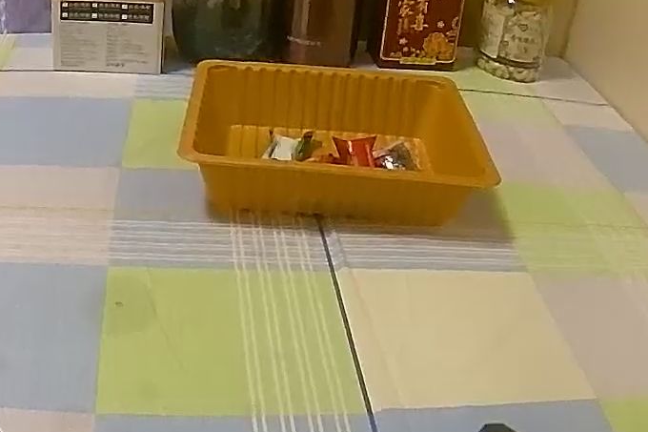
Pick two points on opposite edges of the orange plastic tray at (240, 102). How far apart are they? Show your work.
True size ~ 27.6 cm
Edge pixels: (182, 132), (489, 155)
Apparent size = sqrt((489 - 182)**2 + (155 - 132)**2) = 308 px
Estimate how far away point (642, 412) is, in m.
0.460
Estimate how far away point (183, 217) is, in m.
0.614
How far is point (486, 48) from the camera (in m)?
0.912
